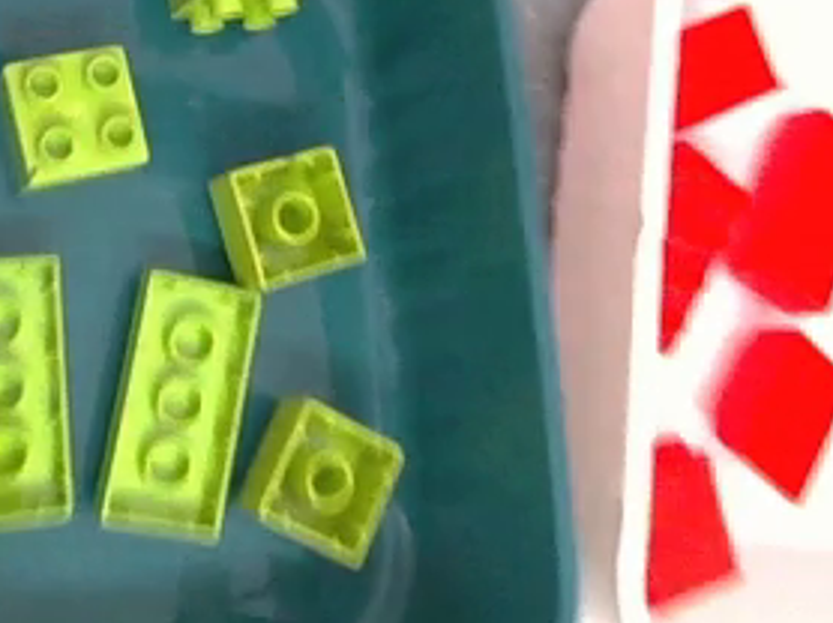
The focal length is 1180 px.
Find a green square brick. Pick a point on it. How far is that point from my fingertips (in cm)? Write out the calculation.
Where the fingertips would meet: pixel (320, 588), depth ≈ 9.4 cm
Green square brick: pixel (70, 103), depth ≈ 30.0 cm
Ahead = object depth - fingertip depth = 30.0 - 9.4 = 20.6 cm
Right of the fingertips ≈ -6.1 cm
Down from the fingertips ≈ -4.7 cm
Distance = √(ahead² + right² + down²) = √(20.6² + (-6.1)² + (-4.7)²) = 22.0 cm
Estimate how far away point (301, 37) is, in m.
0.349
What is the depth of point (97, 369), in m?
0.310
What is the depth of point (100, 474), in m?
0.299
